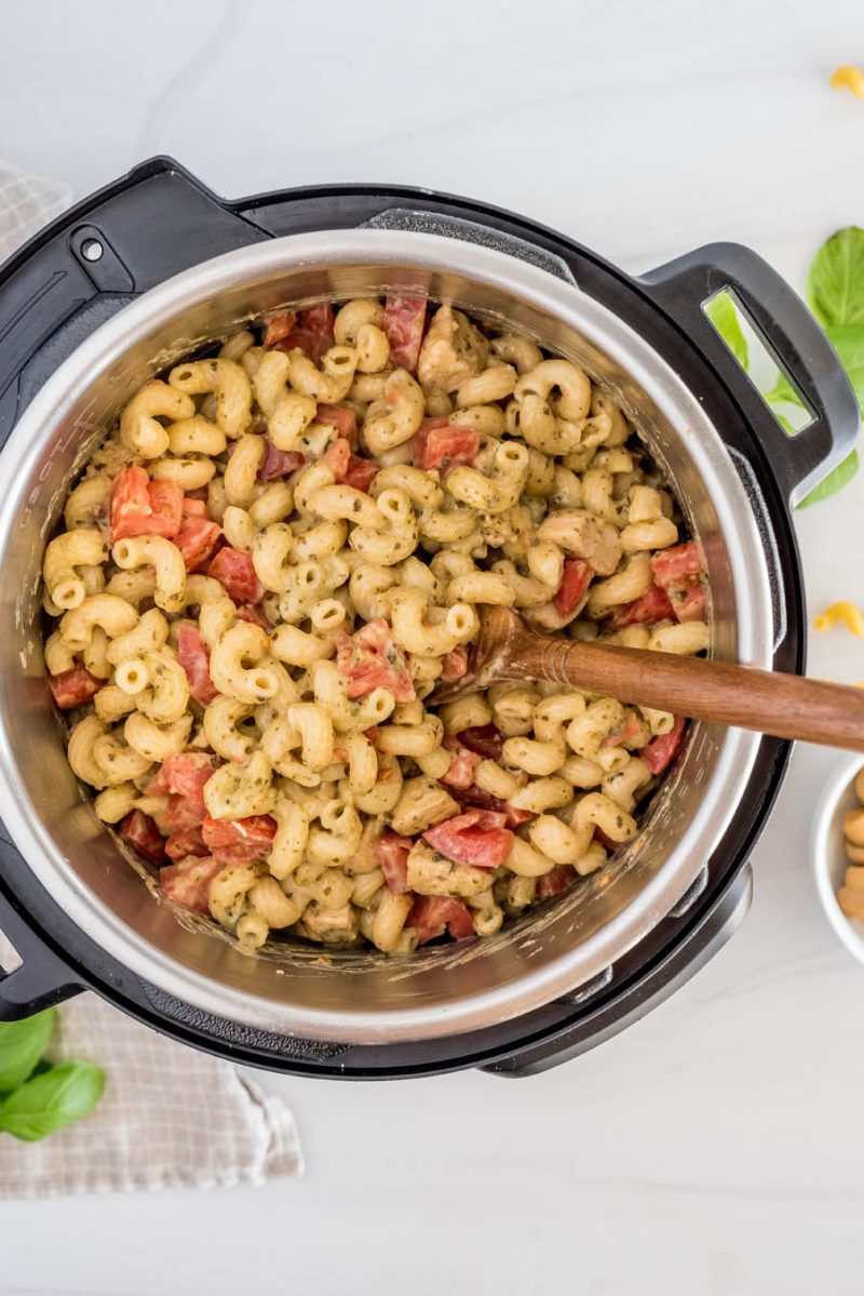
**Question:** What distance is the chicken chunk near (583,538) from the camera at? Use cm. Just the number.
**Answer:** 58.5

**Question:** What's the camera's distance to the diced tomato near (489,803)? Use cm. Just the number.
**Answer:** 60.6

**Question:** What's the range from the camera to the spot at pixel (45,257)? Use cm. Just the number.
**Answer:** 56.3

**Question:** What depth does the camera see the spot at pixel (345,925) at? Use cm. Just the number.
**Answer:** 60.1

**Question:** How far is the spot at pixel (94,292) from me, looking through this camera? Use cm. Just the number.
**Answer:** 56.5

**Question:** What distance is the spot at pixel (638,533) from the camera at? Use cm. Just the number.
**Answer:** 58.5

